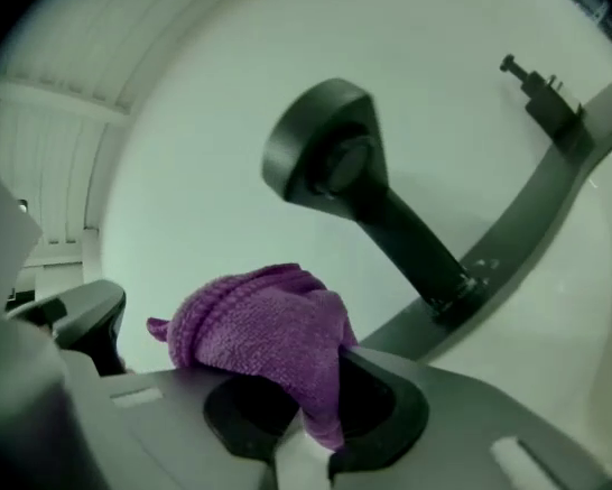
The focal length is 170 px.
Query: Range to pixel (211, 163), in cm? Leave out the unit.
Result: 32.5
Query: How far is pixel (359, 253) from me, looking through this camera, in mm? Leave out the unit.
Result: 212
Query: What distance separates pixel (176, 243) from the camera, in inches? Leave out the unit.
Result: 14.8
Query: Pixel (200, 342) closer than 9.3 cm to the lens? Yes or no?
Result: Yes.
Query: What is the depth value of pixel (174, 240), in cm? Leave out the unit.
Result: 38.0
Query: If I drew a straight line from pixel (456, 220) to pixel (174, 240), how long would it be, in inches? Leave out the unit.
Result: 22.3
